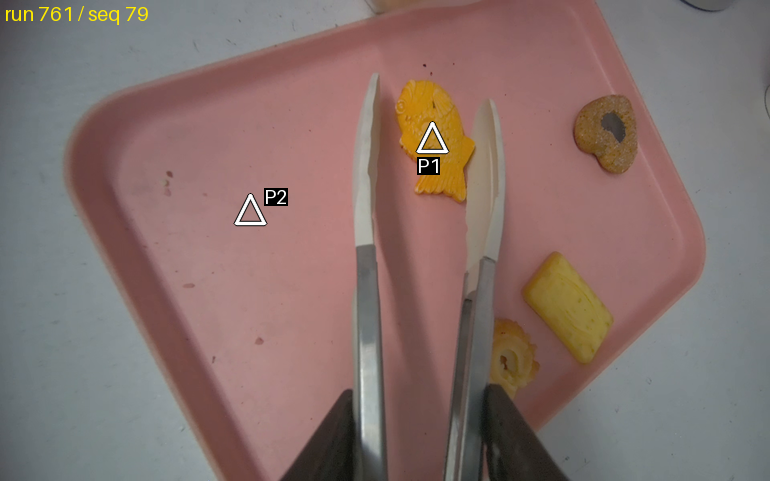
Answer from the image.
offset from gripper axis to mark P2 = Left 7.9 centimeters, up 4.6 centimeters
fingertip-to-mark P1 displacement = Right 1.2 centimeters, up 7.4 centimeters, forward 9.4 centimeters
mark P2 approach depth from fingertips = 6.4 centimeters
